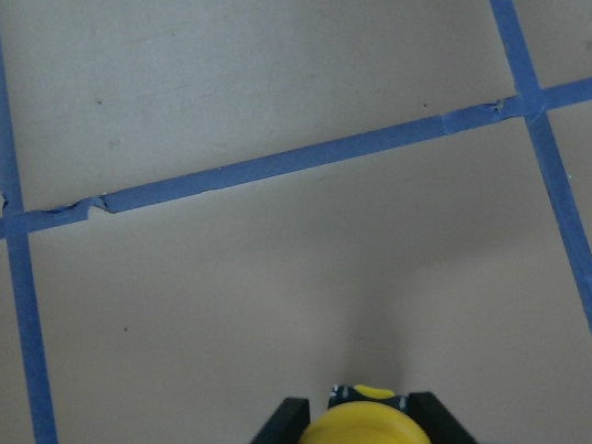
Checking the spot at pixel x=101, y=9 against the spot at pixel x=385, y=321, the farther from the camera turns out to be the spot at pixel x=101, y=9.
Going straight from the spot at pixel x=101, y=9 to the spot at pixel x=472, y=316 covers 228 mm.
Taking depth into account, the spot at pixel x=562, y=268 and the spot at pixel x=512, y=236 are 25 mm apart.
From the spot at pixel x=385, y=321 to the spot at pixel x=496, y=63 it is 127 mm.
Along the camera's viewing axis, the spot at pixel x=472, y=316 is 213 mm out.
